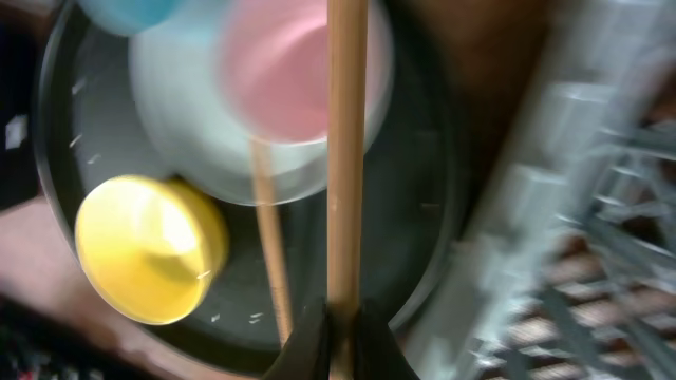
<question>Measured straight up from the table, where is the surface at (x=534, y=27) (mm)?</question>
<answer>Roughly 0 millimeters</answer>
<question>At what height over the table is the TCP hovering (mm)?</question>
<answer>Roughly 166 millimeters</answer>
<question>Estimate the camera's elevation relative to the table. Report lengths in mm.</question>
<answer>Roughly 246 millimeters</answer>
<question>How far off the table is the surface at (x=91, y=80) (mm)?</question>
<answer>Roughly 0 millimeters</answer>
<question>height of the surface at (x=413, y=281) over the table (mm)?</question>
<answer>Roughly 16 millimeters</answer>
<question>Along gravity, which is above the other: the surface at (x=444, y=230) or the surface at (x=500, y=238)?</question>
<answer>The surface at (x=500, y=238)</answer>
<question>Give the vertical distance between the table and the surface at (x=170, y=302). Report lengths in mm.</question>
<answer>Roughly 33 millimeters</answer>
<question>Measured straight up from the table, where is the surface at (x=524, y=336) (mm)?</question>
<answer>Roughly 15 millimeters</answer>
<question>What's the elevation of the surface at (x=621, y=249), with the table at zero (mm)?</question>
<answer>Roughly 65 millimeters</answer>
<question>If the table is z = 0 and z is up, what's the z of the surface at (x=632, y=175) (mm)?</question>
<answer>Roughly 16 millimeters</answer>
